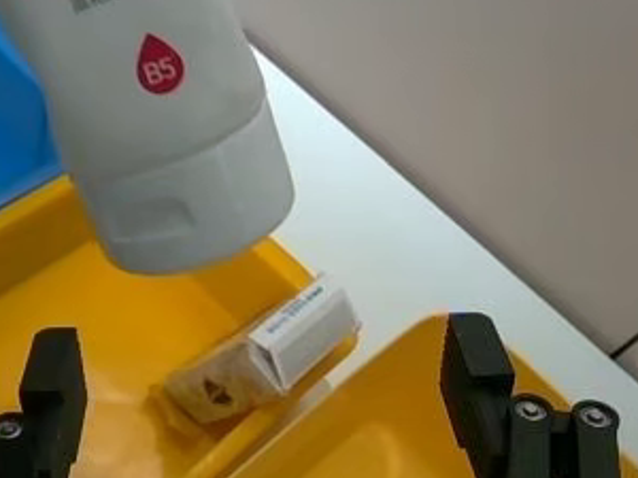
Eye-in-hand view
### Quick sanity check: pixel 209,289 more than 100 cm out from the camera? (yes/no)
no

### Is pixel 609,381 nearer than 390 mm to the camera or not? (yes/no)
no

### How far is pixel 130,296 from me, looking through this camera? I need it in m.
0.497 m or so.

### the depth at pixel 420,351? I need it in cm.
42.5 cm, roughly.

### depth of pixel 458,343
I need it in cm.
Somewhere near 17.4 cm.

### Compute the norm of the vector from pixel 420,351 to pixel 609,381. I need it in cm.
Estimated: 22.0 cm.

